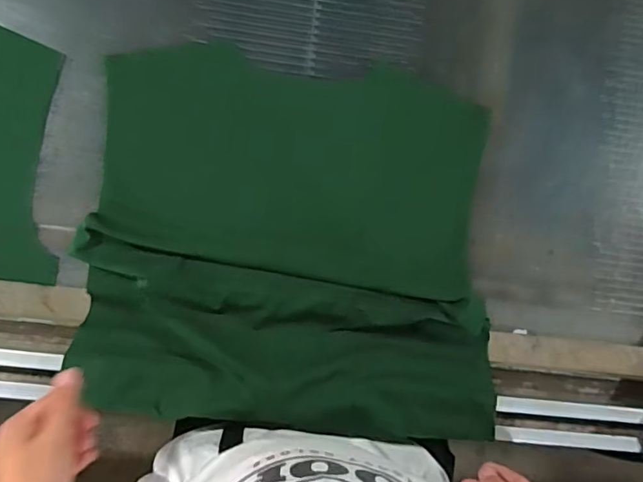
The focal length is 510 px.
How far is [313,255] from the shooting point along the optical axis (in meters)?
0.583

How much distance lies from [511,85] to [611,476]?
141.8cm

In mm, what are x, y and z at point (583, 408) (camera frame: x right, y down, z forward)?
(321, 207, 649)

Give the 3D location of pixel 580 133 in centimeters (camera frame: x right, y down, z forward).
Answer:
(31.3, -13.1, 64.6)

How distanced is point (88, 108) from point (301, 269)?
31.1 cm

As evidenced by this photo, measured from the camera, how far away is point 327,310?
58.3 centimetres

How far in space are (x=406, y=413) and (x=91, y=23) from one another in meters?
0.570

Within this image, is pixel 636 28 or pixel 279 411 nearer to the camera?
pixel 279 411

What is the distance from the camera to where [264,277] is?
580 mm

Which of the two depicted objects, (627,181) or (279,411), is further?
(627,181)

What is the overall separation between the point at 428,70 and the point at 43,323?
53.7 centimetres

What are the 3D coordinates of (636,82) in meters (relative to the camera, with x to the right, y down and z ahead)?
(0.392, -0.198, 0.669)

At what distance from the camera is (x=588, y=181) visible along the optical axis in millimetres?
651

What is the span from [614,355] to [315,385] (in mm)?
1232

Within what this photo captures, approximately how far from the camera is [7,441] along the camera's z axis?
424mm

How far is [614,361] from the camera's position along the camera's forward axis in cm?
146.7

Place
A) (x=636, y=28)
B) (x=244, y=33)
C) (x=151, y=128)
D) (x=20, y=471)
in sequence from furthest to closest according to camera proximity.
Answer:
(x=636, y=28), (x=244, y=33), (x=151, y=128), (x=20, y=471)

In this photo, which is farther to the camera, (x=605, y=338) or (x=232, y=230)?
(x=605, y=338)

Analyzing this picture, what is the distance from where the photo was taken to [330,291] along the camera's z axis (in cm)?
58.4

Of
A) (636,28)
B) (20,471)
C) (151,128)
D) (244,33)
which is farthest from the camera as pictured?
(636,28)

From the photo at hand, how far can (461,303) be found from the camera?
0.603 meters

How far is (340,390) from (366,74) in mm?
364

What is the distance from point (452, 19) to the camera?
62.8 centimetres
